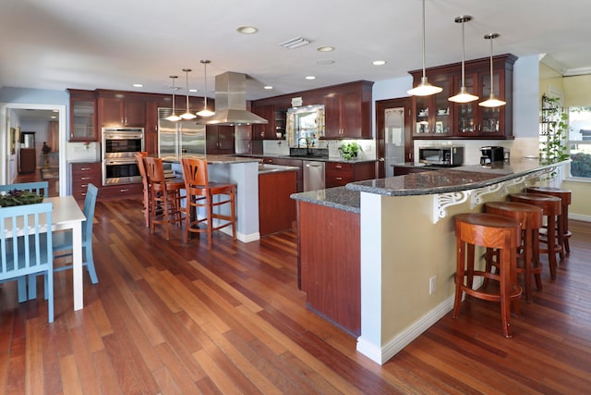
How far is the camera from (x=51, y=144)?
52.2ft

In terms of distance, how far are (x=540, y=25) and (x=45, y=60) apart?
5842 mm

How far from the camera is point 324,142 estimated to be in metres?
7.89

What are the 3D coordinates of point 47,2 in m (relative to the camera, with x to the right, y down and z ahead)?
(-1.95, -1.53, 2.85)

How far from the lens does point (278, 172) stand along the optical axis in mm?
4836

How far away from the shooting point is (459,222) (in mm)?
2471

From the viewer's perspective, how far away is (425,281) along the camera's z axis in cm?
241

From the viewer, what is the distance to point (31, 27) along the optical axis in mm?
3439

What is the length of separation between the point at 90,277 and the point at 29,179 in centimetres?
1080

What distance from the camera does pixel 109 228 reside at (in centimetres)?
527

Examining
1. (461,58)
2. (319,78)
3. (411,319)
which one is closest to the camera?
(411,319)

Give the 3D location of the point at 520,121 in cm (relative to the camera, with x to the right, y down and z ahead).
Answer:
(302, -102, 485)

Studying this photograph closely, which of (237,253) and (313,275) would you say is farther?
(237,253)

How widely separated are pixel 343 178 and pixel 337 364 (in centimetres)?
483

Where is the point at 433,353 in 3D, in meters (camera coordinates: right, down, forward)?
(0.81, 0.92, 2.13)

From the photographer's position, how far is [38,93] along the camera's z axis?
7293 millimetres

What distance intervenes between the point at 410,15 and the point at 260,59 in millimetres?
2172

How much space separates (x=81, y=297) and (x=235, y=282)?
1186 millimetres

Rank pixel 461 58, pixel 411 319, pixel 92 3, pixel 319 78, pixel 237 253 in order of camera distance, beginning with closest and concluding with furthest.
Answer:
pixel 411 319, pixel 92 3, pixel 237 253, pixel 461 58, pixel 319 78

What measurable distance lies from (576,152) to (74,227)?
6.91 meters

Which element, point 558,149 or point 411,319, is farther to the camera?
point 558,149

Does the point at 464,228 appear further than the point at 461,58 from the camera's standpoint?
No

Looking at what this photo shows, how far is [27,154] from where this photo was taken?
13.9 m
